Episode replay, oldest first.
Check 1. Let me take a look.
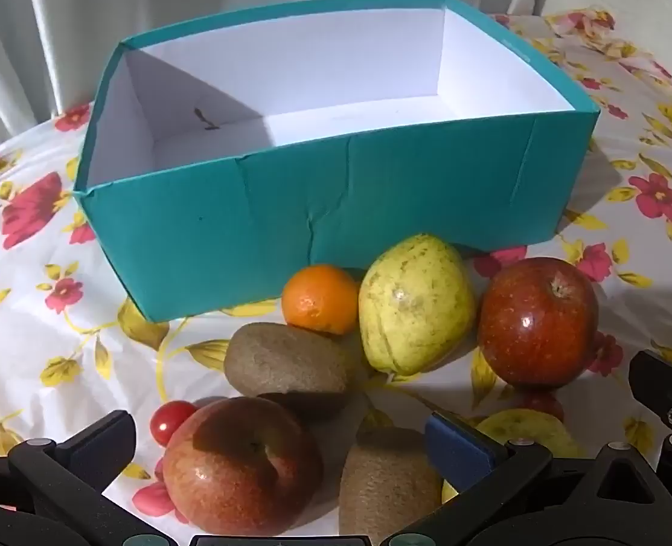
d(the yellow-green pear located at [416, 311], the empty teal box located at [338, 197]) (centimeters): 6.6
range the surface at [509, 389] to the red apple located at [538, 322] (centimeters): 5.0
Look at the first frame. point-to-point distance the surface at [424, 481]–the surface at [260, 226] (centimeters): 14.1
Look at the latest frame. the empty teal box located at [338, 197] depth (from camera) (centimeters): 21.9
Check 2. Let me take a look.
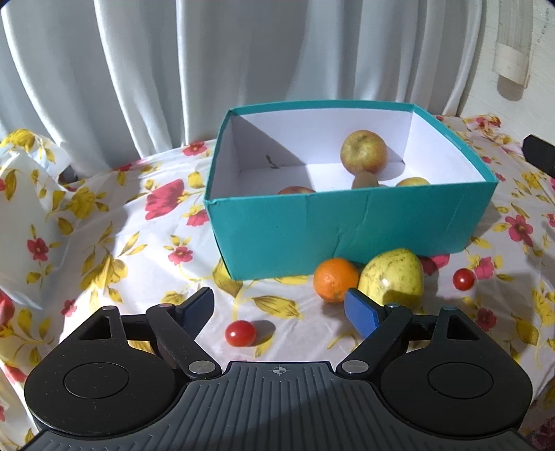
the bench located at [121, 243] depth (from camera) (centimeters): 31.4
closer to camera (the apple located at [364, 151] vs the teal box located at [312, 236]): teal box
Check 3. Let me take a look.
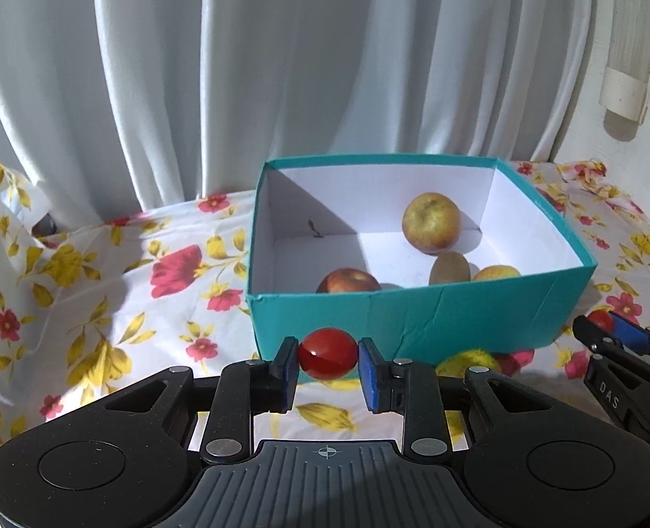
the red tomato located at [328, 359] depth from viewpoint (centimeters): 12.8
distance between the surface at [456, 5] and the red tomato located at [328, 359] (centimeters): 52.6
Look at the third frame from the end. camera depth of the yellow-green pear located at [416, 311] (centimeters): 20.9
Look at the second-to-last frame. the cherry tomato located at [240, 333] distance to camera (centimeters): 20.7
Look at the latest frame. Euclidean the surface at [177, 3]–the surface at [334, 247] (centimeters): 36.3
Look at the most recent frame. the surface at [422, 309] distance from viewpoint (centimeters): 22.8
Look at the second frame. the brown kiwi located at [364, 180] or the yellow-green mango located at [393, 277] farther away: brown kiwi
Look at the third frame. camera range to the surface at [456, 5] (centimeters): 38.3
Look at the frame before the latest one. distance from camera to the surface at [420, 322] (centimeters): 8.2
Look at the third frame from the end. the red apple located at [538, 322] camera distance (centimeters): 20.3
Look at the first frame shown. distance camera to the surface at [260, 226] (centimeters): 22.0
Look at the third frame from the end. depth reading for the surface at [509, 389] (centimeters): 23.3
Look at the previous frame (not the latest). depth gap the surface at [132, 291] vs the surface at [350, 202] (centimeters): 6.7
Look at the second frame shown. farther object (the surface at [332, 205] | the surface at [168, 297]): surface at [168, 297]
